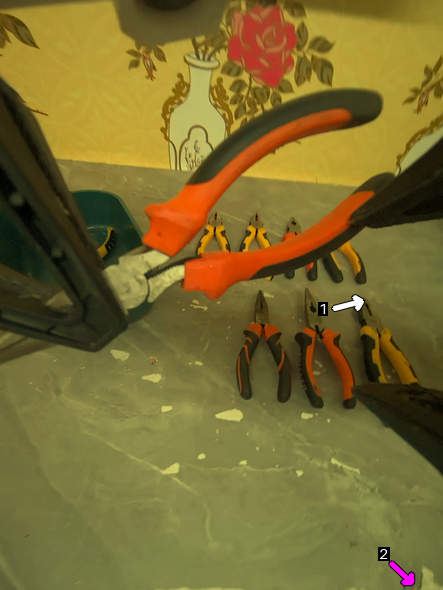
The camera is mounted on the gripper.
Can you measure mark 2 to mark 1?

Best guess: 29.5 cm.

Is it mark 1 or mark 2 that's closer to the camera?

Should be mark 2.

